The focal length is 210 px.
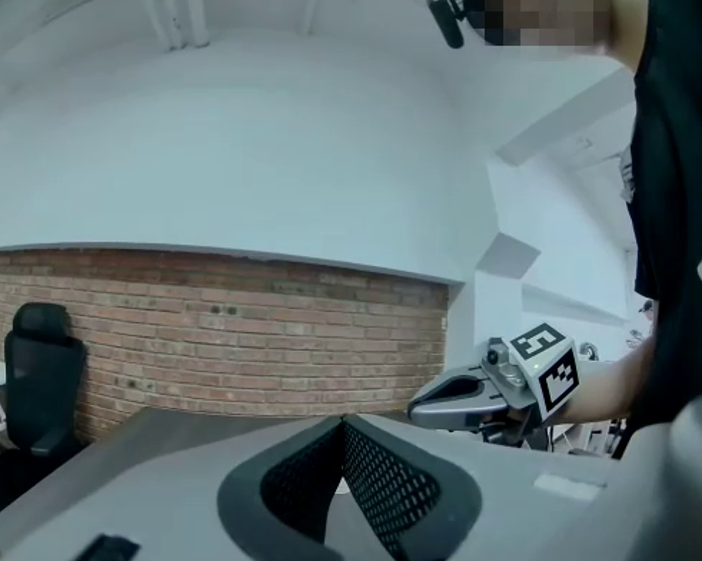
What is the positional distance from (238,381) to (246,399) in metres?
0.09

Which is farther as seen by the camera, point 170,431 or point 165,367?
point 165,367

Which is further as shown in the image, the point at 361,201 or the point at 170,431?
the point at 361,201

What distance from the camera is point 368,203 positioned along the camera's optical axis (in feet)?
2.99

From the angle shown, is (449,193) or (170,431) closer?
(170,431)

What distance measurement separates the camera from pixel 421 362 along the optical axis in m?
1.01

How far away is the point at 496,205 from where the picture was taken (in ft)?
2.86

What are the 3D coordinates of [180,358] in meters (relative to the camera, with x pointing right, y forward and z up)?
(-0.681, 0.688, -0.297)

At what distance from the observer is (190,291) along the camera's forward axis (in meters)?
0.75

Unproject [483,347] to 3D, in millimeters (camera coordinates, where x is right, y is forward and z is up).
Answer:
(638, 909, -305)

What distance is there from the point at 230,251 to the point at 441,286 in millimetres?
1012

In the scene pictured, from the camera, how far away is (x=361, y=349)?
92.6 centimetres

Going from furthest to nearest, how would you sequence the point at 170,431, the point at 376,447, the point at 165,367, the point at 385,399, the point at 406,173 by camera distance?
the point at 406,173 > the point at 385,399 > the point at 165,367 > the point at 170,431 > the point at 376,447

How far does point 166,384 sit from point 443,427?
99.5cm

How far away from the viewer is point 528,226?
0.93 m

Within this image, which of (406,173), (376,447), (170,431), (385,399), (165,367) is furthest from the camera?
(406,173)

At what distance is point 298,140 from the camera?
34.01 inches

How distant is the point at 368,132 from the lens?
0.99 meters

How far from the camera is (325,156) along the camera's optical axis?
0.89 m

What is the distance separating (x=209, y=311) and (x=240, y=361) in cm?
23.8

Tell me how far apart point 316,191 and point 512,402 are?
88.8 cm

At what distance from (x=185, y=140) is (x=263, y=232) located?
569mm

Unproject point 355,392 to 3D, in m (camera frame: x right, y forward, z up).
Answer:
(0.021, 0.884, -0.500)
